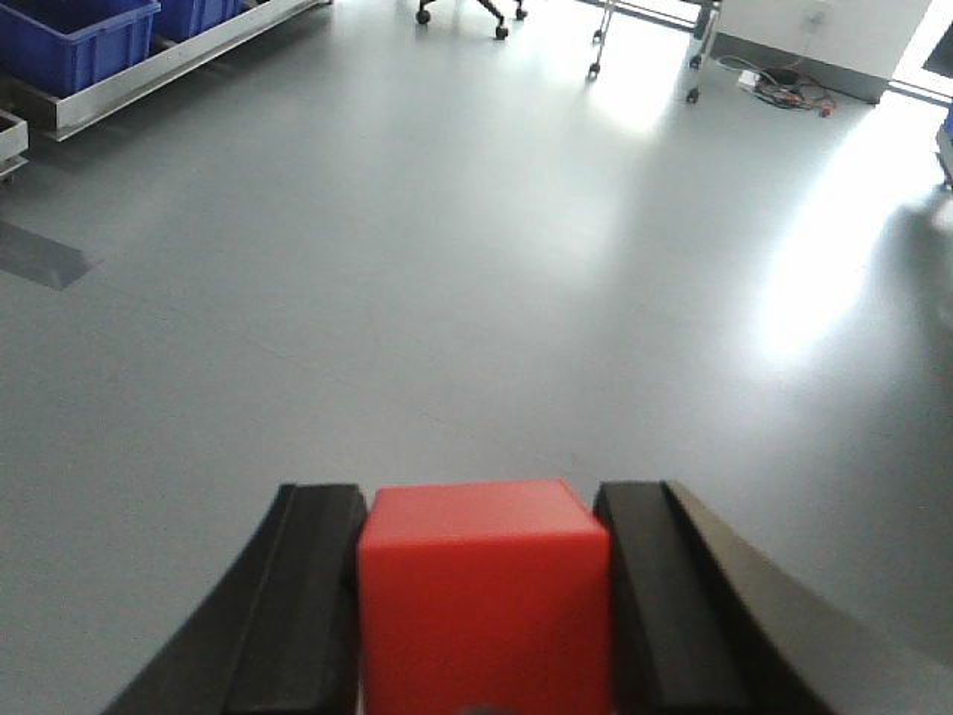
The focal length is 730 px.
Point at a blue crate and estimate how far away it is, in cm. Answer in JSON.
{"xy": [61, 45], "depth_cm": 164.7}
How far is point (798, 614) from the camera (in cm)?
8.5
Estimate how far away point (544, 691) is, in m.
0.11
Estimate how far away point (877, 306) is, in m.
2.14
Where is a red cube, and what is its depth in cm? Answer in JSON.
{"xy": [484, 577], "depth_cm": 10.1}
